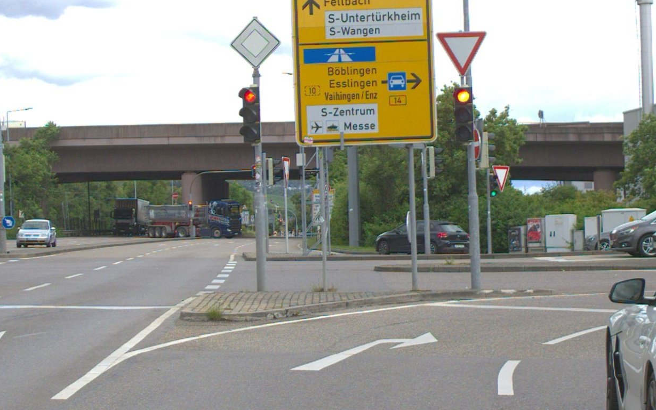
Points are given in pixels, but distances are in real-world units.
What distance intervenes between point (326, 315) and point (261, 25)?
701 cm

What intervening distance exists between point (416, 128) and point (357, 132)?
96 cm

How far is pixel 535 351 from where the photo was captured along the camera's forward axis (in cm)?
1835

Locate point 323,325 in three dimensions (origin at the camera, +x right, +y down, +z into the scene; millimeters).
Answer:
(-58, 1472, 22439)

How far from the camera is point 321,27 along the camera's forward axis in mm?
29358

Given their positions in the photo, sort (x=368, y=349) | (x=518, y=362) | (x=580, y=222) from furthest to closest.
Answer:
(x=580, y=222), (x=368, y=349), (x=518, y=362)

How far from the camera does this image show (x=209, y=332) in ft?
68.5

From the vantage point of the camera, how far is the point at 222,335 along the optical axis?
20.5m

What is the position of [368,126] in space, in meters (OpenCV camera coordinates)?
(0.65, -1.25, 29.38)

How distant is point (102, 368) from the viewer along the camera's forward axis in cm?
1594

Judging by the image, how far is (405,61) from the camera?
29393mm

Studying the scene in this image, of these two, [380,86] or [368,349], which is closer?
[368,349]

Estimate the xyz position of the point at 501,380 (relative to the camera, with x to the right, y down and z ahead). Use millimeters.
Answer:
(1452, 1456, 15313)

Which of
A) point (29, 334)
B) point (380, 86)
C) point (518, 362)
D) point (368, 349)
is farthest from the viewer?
point (380, 86)

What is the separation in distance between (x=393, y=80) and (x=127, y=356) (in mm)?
12906

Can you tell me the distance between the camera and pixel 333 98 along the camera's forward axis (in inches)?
1154

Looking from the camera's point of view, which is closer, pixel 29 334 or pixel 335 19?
pixel 29 334

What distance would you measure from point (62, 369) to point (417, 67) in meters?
14.4

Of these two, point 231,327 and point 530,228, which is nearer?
point 231,327

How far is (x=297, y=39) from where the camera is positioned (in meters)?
29.4

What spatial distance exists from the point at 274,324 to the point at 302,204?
39.9 metres

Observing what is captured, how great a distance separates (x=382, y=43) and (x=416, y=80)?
0.81 m

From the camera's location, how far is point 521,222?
72315 mm
